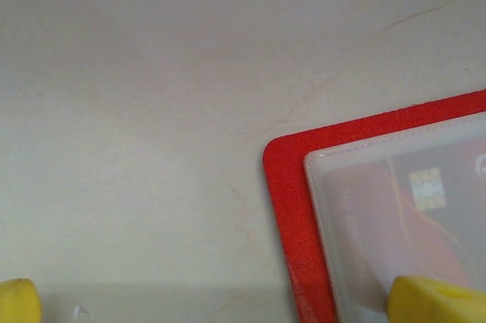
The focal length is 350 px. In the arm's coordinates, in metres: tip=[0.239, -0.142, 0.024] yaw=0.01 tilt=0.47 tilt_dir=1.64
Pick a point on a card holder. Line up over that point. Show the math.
Card holder: pixel (290, 238)
Going straight down, the gripper lands at: (213, 283)
Error right in the image ≈ 0.023 m
Error up in the image ≈ 0.013 m
Image right, in the arm's axes = (cos(yaw), sin(yaw)) = (cos(0.01), sin(0.01)) = (1.000, 0.010)
Image up, in the arm's axes = (-sin(yaw), cos(yaw)) = (-0.010, 1.000)
Move = error right × image right + error up × image up = 0.023 × (1.000, 0.010) + 0.013 × (-0.010, 1.000) = (0.023, 0.013) m
Goal = tip + move = (0.239, -0.142) + (0.023, 0.013) = (0.262, -0.129) m
Distance to move = √(0.023² + 0.013²) = 0.026 m
Already lined up (within 0.02 m)? 0.026 ≥ 0.02, so no
